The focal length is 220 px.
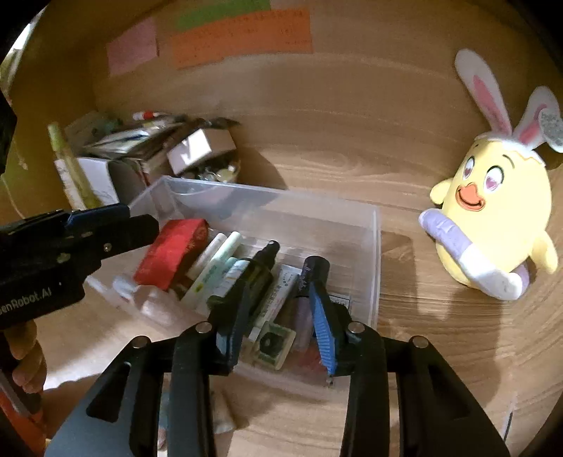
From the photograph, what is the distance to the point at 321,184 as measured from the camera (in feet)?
1.04

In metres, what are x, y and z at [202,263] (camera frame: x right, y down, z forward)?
(-0.080, 0.032, 0.223)

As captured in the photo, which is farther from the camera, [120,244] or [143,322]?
[143,322]

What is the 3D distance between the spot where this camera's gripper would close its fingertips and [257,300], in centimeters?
5.5

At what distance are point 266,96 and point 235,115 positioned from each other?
55 mm

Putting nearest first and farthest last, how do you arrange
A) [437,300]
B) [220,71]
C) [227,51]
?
[437,300], [227,51], [220,71]

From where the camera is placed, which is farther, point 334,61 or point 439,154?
point 439,154

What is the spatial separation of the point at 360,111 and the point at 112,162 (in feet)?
1.04

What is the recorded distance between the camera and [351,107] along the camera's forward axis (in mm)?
227

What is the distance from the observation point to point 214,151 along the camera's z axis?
256 mm

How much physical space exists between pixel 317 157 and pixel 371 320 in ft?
0.78

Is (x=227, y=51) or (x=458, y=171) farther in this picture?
(x=227, y=51)

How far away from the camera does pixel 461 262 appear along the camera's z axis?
0.14 meters

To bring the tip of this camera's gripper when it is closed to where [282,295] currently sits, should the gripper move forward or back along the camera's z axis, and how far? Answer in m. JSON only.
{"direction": "forward", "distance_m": 0.056}

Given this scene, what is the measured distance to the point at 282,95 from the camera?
241 mm

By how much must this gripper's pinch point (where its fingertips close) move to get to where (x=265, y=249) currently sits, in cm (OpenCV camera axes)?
(-1.3, -2.1, 8.5)

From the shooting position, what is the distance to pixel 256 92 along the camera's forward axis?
0.25 meters

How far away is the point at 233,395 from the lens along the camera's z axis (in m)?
0.14

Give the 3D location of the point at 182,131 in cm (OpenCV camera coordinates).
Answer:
(-12.2, -13.2, 24.0)

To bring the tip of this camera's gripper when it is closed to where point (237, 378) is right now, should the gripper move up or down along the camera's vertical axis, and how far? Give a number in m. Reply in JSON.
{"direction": "down", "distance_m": 0.086}

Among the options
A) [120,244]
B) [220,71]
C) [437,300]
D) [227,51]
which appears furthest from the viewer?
[220,71]

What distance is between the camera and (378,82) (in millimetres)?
192

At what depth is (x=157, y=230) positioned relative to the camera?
0.12 metres

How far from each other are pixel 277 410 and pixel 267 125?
32.7cm

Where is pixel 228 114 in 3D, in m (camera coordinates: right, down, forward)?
(-0.071, -0.174, 0.278)

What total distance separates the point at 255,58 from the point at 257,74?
0.02 meters

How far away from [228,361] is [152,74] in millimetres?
407
